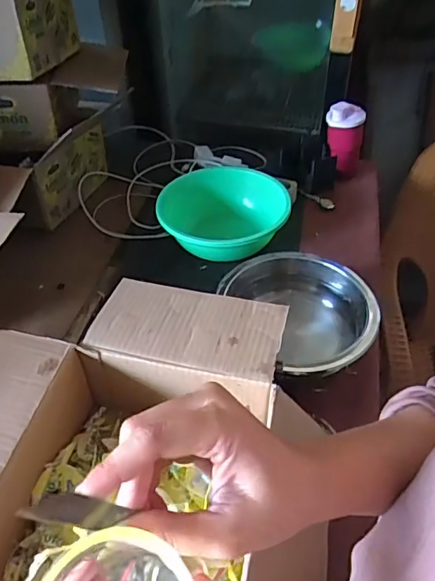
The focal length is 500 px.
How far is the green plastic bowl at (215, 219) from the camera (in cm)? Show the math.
Edge pixels: (155, 212), (291, 212)
Physical size ~ 24.8 cm
Apparent size = 291 - 155 = 136 px
Distance = focal length * physical size / apparent size = 500 * 24.8 / 136 = 91.2 cm
